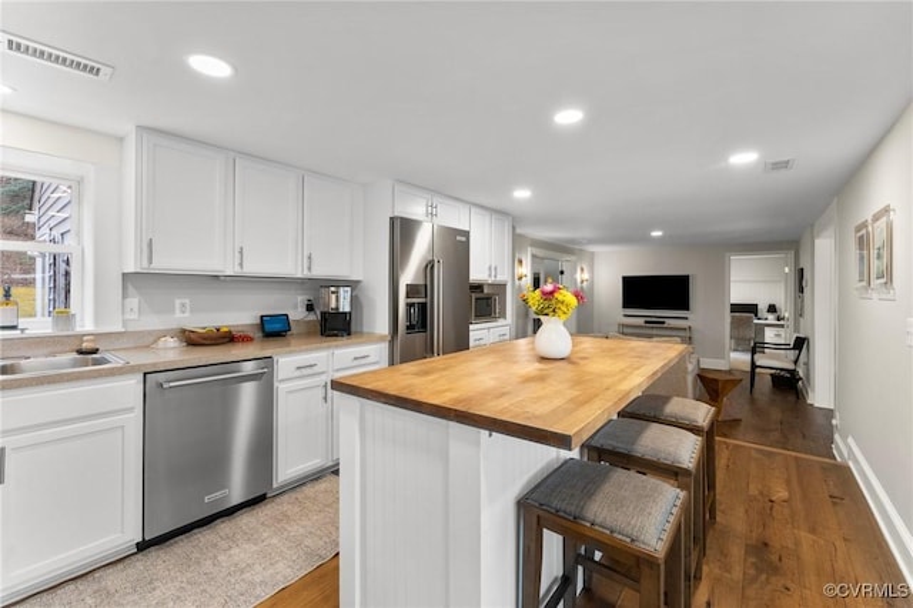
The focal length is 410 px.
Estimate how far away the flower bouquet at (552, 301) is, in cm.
194.1
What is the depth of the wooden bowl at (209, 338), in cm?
257.6
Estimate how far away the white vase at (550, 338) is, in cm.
195.4
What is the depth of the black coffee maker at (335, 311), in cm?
315.4
